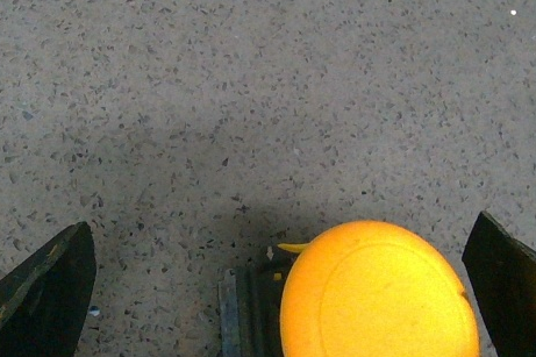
The left/right displacement of the yellow cap relative to the tool tip is 1.6 cm right.
The yellow cap lies at roughly 7.8 cm from the camera.
